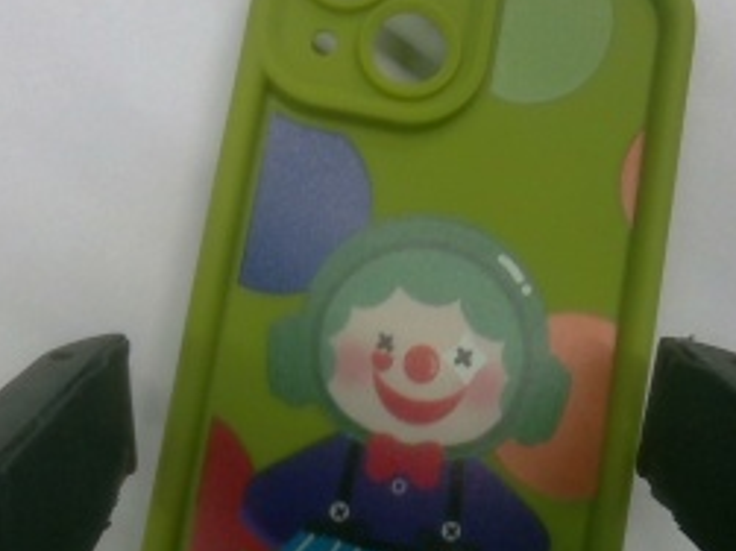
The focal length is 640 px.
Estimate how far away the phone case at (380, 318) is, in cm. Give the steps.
Physical span ≈ 6.4 cm
Edge pixels: (195, 291), (648, 358)
Apparent span = √((648 − 195)² + (358 − 291)²) = 458 px
Distance from the camera = focal length × physical span ÷ apparent span = 640 × 6.4 ÷ 458 = 8.9 cm
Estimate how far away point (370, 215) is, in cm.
9.1
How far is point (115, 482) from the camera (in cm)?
8.4
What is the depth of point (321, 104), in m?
0.090
